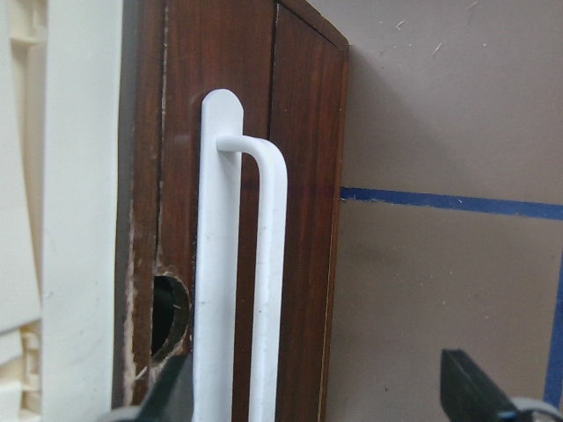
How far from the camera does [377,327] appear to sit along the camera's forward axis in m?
0.325

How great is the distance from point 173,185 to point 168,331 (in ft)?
0.226

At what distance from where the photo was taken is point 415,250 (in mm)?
308

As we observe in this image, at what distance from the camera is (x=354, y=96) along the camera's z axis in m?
0.328

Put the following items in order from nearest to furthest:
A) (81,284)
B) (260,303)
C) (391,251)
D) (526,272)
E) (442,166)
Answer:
1. (81,284)
2. (260,303)
3. (526,272)
4. (442,166)
5. (391,251)

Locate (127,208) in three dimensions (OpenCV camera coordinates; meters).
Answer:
(-0.058, -0.001, 0.153)

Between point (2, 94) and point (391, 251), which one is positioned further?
point (391, 251)

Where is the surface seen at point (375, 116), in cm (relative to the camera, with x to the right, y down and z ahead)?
(7.2, -7.5, 32.0)

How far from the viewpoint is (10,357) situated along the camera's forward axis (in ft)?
0.436

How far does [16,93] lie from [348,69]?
25.6 cm

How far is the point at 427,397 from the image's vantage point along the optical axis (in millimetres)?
308

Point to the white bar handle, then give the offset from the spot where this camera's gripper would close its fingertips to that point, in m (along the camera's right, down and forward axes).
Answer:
(264, 289), offset (-0.020, -0.024, 0.018)

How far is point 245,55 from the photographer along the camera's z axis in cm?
20.8

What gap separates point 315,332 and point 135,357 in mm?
179

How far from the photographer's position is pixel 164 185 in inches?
6.54

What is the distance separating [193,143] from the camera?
179 millimetres

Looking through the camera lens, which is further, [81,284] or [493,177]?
[493,177]

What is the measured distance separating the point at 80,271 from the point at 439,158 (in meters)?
0.247
